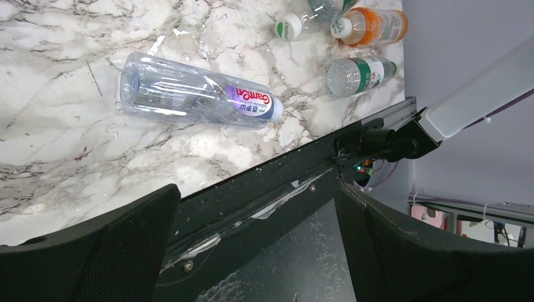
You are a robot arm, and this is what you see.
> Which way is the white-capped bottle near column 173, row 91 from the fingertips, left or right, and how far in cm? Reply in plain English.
7.6 centimetres to the left to line up with the white-capped bottle near column 173, row 91.
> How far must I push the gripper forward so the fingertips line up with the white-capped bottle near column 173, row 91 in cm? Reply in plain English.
Around 11.5 centimetres to go.
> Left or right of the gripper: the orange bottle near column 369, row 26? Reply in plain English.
That's right.
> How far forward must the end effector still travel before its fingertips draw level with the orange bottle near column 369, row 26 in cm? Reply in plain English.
36.5 centimetres from the fingertips.
